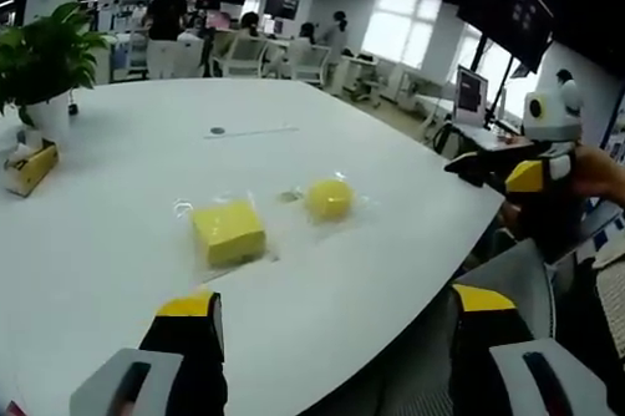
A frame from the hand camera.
If this image were split down the middle into two tiles, which tile would hold the white worktop at (118,184), right or left? -> Left
In the camera image, the yellow square block at (228,233) is absent from which side of the yellow round block at (330,199): left or right? -> Right
To shift a zoomed-in viewing window from the yellow square block at (228,233) over to the white worktop at (118,184), would the window move left or right? -> Left
